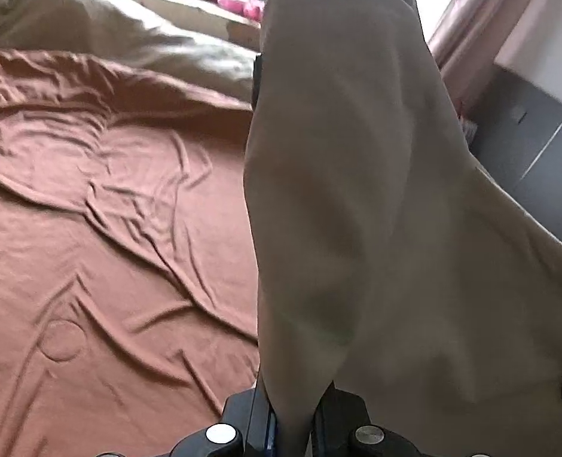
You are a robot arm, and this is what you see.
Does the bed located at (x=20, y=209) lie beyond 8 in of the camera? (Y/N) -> Y
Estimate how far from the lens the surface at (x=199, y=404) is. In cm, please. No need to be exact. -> ~32 cm
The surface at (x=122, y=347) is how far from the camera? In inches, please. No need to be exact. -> ~13 in
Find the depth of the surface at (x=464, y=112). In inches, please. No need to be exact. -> ~69 in
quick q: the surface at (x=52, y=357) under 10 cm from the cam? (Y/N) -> N
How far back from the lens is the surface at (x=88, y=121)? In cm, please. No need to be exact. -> ~66 cm
